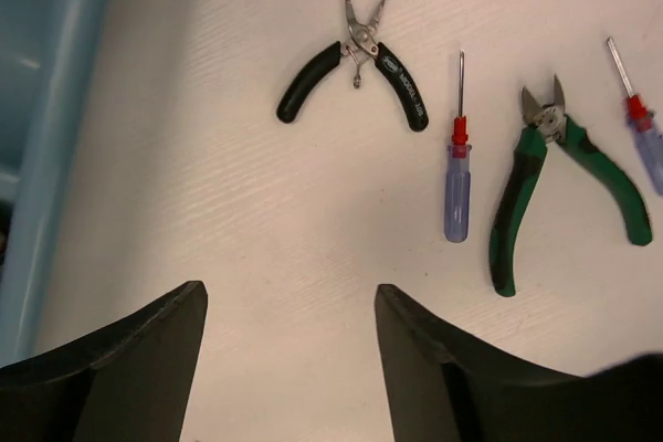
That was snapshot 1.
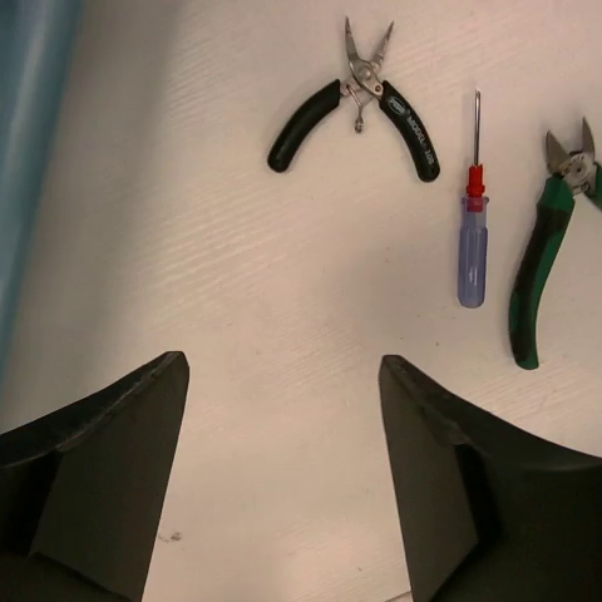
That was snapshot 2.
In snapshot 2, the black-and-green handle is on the right.
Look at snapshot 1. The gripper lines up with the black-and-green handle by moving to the right.
